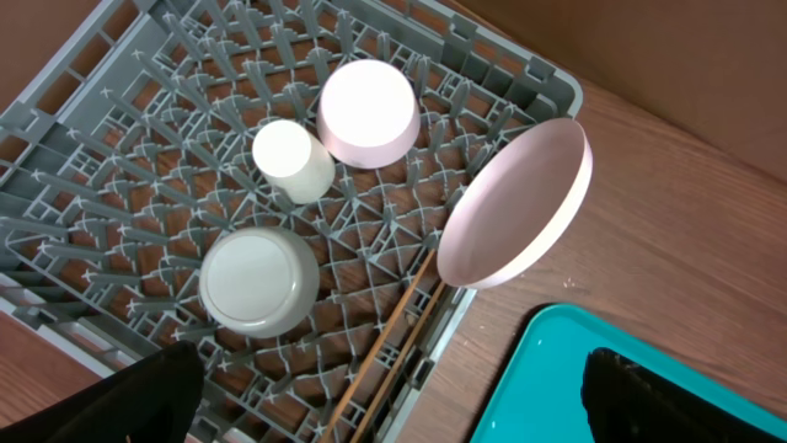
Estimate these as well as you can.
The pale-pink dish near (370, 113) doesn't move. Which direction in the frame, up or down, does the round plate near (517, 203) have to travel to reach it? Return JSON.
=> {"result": "up"}
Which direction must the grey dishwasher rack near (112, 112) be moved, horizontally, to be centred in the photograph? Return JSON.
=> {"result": "right"}
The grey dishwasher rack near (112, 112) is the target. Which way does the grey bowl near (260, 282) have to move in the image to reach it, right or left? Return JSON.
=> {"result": "left"}
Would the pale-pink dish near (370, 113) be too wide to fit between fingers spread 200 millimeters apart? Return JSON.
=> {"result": false}
